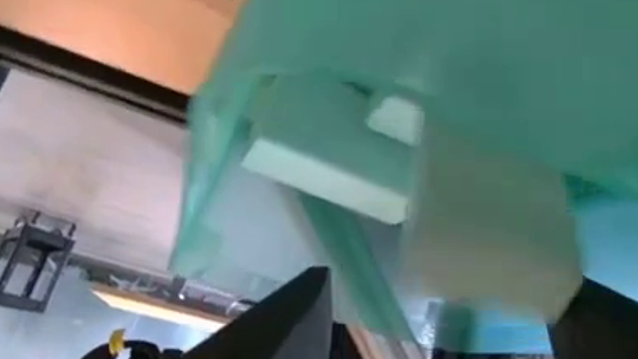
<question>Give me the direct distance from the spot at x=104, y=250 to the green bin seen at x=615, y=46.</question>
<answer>4105 mm</answer>
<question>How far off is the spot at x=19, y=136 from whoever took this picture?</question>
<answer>2601 mm</answer>
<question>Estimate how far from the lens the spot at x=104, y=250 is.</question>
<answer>3886 mm</answer>
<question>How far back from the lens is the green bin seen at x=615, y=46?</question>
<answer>88 mm</answer>
